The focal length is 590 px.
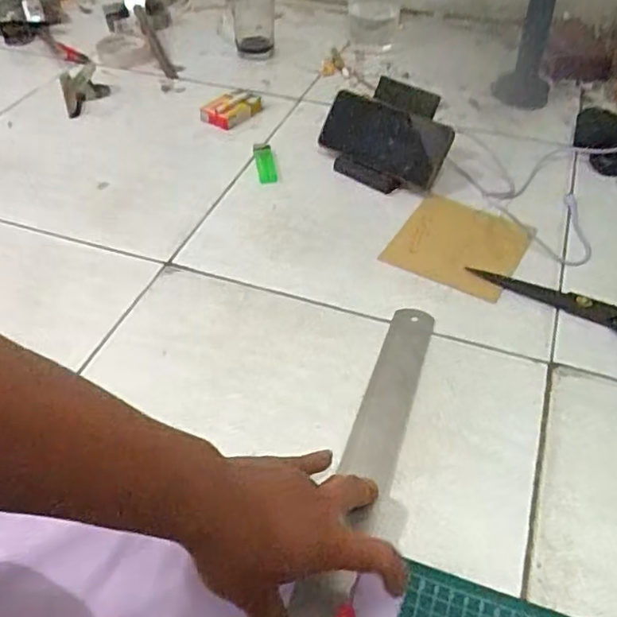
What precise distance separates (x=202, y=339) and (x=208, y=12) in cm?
83.0

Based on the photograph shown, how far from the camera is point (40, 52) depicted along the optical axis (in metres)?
0.96

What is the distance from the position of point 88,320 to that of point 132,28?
2.191 feet

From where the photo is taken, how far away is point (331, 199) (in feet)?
2.37

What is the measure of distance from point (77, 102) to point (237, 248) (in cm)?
41.3

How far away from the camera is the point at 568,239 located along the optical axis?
0.66 meters

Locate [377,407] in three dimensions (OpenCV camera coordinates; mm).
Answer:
(57, 83, 495)

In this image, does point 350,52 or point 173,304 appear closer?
point 173,304

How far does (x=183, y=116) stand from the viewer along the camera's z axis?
0.85 meters

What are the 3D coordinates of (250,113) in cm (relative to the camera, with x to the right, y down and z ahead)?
(-8.2, -27.7, 84.2)

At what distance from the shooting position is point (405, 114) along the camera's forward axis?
28.12 inches

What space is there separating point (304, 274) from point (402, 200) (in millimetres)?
177

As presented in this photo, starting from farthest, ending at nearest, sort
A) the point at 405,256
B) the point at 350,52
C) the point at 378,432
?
the point at 350,52 > the point at 405,256 > the point at 378,432

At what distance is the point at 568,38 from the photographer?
985 millimetres

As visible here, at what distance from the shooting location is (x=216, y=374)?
528mm

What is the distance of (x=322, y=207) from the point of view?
708mm

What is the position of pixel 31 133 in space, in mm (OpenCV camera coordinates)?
(-382, -242, 820)

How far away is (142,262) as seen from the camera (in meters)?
0.64

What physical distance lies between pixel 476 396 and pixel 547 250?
229 millimetres

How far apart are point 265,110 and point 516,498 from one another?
24.50 inches

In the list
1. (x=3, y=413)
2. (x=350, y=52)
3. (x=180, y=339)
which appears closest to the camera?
(x=3, y=413)

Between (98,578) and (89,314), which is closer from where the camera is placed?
(98,578)

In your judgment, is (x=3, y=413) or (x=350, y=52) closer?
(x=3, y=413)
